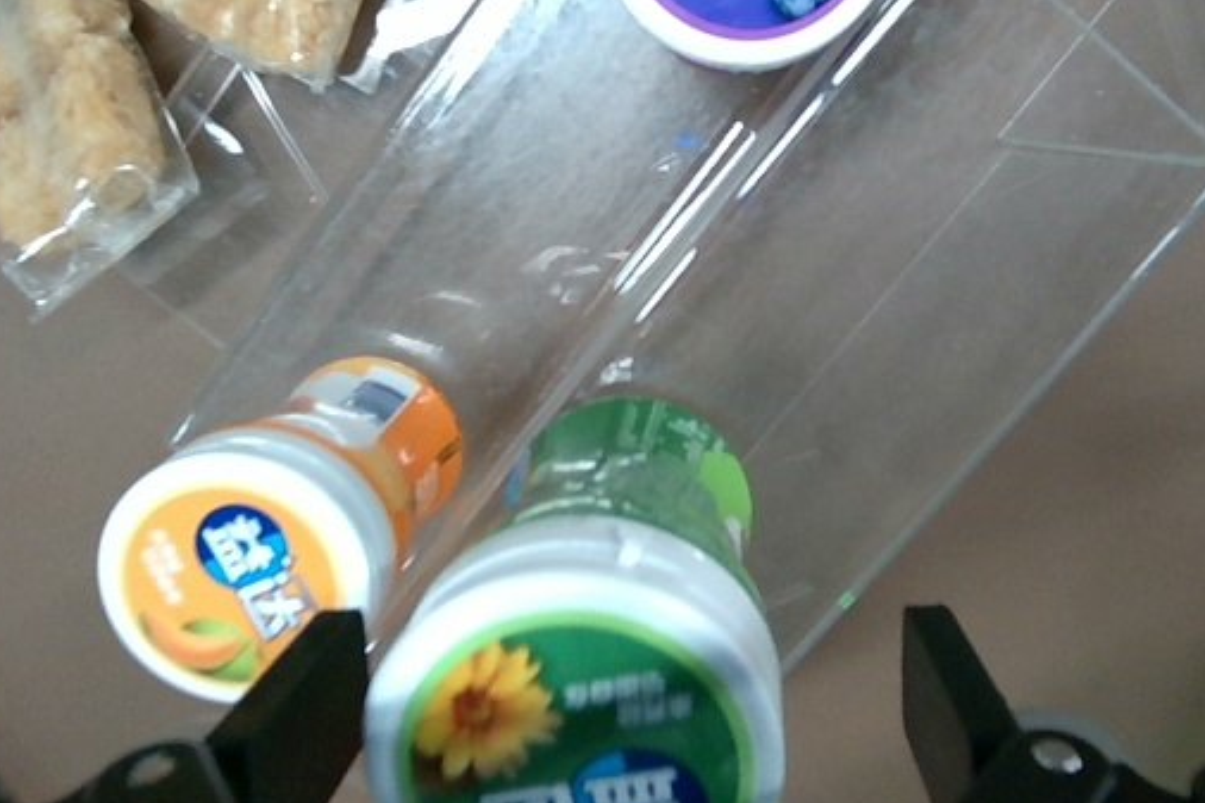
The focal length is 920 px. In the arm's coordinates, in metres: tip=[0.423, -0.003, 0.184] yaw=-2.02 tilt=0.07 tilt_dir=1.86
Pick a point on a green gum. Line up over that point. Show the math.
Green gum: pixel (577, 713)
Spot straight below the gripper: (643, 617)
Gap right in the picture ≈ -0.003 m
Gap up in the picture ≈ 0.009 m, ignoring height (the point only appears below the landing spot because of the viewpoint)
Picture right, in the arm's axes = (cos(yaw), sin(yaw)) = (cos(-2.02), sin(-2.02)) = (-0.434, -0.901)
Picture up, in the arm's axes = (-sin(yaw), cos(yaw)) = (0.901, -0.434)
Move = gap right · picture right + gap up · picture up = -0.003 · (-0.434, -0.901) + 0.009 · (0.901, -0.434) = (0.009, -0.001) m
Target = tip + move = (0.423, -0.003) + (0.009, -0.001) = (0.432, -0.004) m
Distance to move = √(0.009² + (-0.001)²) = 0.009 m
Already lined up (within 0.02 m)? 0.009 < 0.02, so yes
